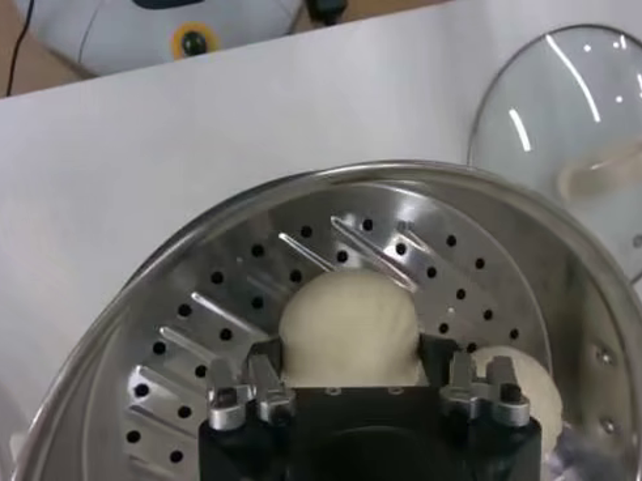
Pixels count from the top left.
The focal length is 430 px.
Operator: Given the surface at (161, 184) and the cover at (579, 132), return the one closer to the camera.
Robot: The surface at (161, 184), it seems.
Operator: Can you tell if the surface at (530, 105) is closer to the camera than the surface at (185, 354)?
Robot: no
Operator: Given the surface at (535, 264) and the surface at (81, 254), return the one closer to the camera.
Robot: The surface at (535, 264) sits closer.
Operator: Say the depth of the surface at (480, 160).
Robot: Depth: 16.8 in.
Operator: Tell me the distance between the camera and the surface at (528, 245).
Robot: That's 9.6 in.
